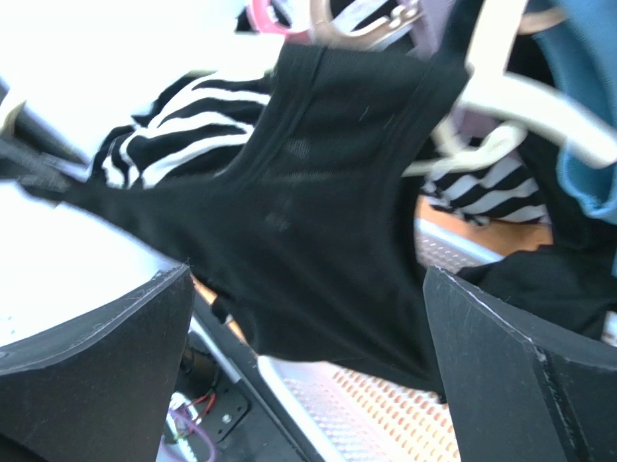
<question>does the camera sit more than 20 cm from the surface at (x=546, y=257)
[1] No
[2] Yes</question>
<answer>[2]</answer>
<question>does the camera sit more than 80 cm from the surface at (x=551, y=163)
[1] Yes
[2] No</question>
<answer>[2]</answer>
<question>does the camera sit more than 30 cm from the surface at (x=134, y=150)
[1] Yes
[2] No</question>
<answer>[1]</answer>
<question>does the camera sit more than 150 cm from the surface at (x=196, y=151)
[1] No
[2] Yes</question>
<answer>[1]</answer>
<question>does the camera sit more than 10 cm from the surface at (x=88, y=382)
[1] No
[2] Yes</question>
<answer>[1]</answer>
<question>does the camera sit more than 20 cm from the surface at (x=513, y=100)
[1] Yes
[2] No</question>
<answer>[2]</answer>
